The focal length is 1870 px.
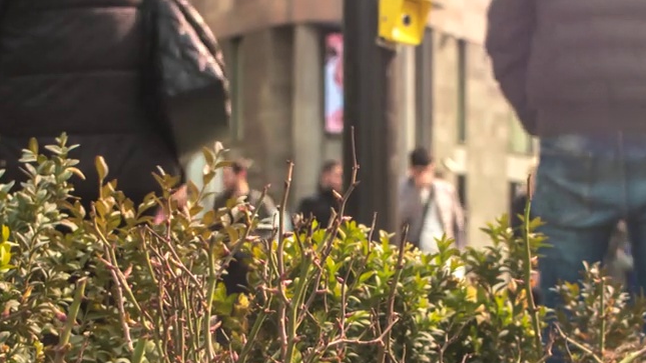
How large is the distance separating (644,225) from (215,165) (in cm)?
392

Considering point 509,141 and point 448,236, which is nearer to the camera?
point 448,236

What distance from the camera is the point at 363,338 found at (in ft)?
12.6

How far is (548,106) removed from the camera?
6779mm

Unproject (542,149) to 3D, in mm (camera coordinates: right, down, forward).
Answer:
(810, -119, 6870)

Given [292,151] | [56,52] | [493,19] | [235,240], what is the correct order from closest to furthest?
[235,240] < [56,52] < [493,19] < [292,151]

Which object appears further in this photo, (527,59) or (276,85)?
(276,85)

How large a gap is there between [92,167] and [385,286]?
135cm

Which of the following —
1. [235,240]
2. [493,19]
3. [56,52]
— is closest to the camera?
[235,240]

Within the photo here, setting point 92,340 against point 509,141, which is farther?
point 509,141

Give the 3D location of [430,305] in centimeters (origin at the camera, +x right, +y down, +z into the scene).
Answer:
(24, 28, 417)

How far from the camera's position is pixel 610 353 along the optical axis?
4.01 m

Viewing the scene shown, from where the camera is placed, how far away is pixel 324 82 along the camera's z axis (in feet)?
109

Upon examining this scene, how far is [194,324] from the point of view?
2.83 metres

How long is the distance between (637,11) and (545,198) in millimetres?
765

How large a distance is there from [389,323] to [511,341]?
4.74 feet

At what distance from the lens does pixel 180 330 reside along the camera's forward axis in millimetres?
2726

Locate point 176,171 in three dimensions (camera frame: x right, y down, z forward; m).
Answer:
(-0.41, -0.03, 5.21)

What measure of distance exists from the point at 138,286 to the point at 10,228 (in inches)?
12.3

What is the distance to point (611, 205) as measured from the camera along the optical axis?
21.9 ft

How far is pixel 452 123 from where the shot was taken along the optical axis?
35143 mm

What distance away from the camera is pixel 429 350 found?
160 inches

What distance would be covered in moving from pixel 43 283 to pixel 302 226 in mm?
514
